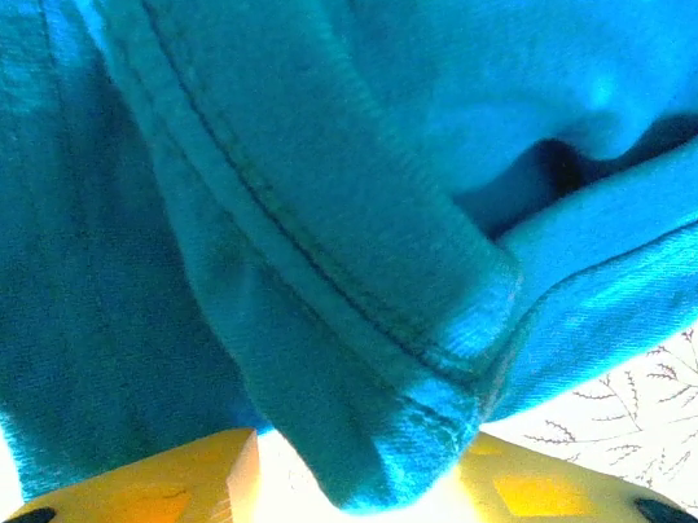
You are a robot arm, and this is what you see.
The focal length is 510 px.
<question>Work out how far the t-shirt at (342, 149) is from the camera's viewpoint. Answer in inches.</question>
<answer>approximately 2.9in</answer>
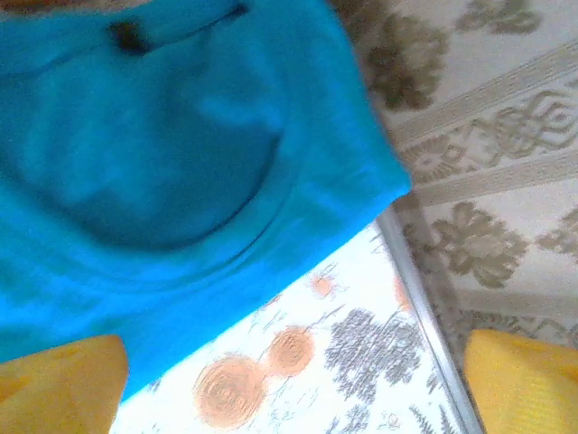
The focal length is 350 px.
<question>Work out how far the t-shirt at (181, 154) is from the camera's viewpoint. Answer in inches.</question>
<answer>approximately 6.0in</answer>
